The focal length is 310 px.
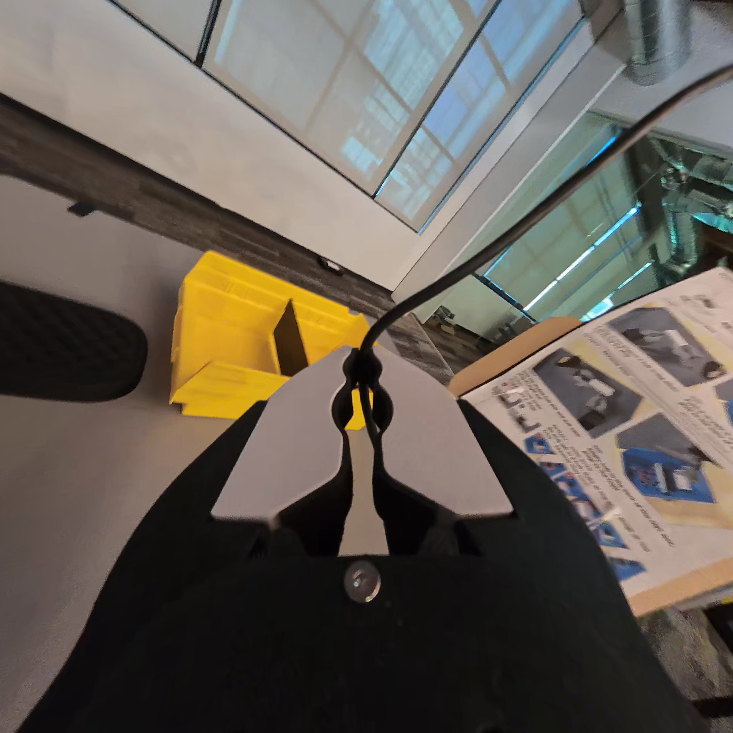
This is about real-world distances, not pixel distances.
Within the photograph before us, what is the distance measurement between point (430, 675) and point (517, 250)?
4.97 metres

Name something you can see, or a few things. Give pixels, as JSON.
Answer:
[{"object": "black cable", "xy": [515, 234]}]

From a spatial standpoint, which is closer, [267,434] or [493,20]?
[267,434]

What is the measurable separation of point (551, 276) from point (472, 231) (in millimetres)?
2599

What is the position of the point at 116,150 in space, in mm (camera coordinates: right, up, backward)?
(-1658, 1432, -2040)

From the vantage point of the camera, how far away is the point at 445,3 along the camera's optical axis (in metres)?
2.16

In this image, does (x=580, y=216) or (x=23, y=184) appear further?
(x=580, y=216)

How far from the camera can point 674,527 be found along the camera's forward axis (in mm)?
326

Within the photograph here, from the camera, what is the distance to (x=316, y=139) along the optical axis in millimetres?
2464

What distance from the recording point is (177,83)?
6.321 feet

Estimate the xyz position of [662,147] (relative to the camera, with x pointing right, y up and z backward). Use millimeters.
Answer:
(2729, 2016, -2831)

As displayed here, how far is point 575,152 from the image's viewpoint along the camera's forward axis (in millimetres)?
2893

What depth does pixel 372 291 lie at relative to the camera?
3541 mm

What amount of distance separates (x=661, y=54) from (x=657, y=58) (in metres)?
0.03

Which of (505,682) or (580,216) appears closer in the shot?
(505,682)

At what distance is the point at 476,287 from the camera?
14.373 feet

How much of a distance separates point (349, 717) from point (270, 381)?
0.32 meters

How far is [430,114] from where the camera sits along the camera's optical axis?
2632 mm
